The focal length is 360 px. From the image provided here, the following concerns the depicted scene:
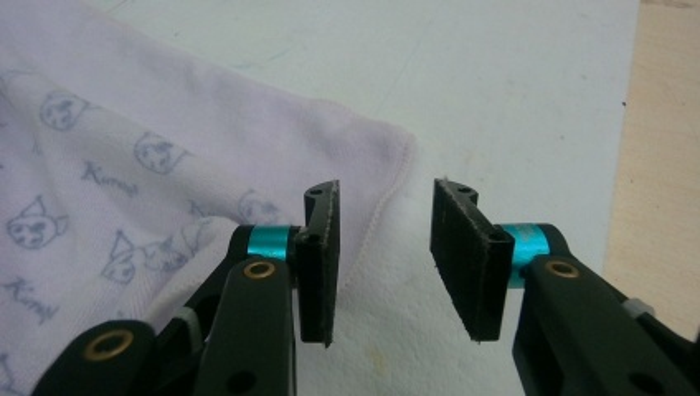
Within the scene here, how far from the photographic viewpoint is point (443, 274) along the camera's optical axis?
100mm

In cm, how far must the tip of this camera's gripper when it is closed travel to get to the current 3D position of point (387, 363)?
5.9

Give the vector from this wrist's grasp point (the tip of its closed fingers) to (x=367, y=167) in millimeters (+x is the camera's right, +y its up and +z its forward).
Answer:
(0, 21, 66)

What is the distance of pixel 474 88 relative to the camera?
208 millimetres

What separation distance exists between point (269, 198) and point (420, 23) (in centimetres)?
16.2

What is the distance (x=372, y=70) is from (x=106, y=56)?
0.548 ft

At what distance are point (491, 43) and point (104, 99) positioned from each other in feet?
0.776

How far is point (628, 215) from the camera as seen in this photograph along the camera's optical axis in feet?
0.607

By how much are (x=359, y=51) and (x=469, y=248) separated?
17.8cm

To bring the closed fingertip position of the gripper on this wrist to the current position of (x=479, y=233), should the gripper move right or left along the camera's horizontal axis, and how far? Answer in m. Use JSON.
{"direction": "right", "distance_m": 0.019}

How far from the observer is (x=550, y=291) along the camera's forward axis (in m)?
0.062

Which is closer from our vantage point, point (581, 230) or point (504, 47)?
point (581, 230)

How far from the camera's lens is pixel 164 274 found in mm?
129

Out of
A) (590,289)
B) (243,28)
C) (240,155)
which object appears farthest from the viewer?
(243,28)

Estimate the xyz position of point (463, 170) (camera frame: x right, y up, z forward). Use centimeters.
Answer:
(5.6, 1.3, 17.8)

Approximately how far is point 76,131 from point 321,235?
156 millimetres

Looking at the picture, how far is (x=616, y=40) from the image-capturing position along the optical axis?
232 mm

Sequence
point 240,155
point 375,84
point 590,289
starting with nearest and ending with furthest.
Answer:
1. point 590,289
2. point 240,155
3. point 375,84

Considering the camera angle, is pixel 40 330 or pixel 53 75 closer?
pixel 40 330

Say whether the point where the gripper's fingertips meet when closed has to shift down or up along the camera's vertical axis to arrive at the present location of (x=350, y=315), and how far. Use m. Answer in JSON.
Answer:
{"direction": "down", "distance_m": 0.040}

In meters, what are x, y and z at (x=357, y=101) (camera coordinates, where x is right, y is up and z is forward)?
(0.004, 0.054, 0.202)

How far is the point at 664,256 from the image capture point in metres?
0.174

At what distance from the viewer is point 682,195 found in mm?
192

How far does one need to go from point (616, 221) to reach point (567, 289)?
15.2 cm

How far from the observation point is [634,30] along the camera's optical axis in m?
0.237

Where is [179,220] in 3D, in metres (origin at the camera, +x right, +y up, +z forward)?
(-0.070, -0.009, 0.148)

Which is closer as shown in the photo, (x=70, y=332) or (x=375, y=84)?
(x=70, y=332)
